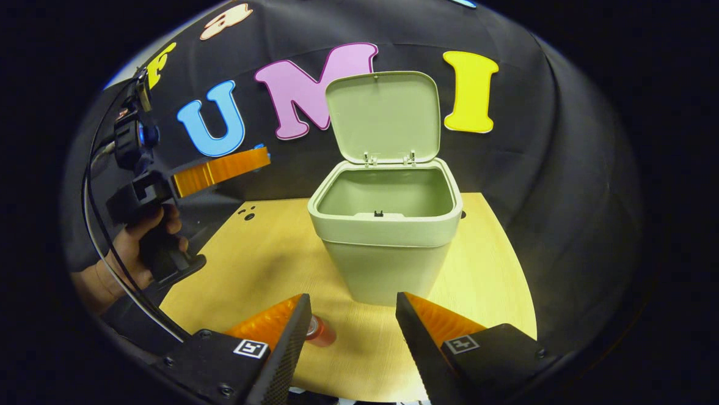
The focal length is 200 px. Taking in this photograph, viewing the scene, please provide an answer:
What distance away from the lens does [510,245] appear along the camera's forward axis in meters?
0.434

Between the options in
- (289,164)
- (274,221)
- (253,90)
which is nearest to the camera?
(253,90)

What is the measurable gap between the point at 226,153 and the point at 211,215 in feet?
1.605

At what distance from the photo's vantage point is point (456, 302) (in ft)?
1.105

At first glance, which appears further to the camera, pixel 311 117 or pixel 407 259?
pixel 311 117

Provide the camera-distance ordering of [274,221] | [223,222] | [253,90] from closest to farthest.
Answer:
[253,90], [274,221], [223,222]

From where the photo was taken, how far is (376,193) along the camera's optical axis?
43.0 centimetres

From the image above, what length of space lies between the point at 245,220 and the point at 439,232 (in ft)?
2.664

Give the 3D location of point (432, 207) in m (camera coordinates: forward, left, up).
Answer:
(0.396, -0.153, -0.011)

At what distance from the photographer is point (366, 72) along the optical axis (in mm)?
398

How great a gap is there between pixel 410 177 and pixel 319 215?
0.219m

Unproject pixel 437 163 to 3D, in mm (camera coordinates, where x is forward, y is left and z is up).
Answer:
(334, -141, 81)

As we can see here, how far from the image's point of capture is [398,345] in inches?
10.87

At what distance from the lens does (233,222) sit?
2.514 ft

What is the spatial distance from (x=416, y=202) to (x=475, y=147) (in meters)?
0.333

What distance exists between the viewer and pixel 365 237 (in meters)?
0.236

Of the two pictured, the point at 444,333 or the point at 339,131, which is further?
the point at 339,131

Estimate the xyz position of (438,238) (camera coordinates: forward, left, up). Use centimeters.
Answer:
(21.9, -9.5, -4.8)

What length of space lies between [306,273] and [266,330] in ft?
1.415

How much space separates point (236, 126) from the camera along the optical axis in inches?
20.28

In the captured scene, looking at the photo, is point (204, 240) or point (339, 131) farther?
point (204, 240)

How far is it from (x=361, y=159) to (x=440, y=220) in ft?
0.759

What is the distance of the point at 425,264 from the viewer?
0.820 ft
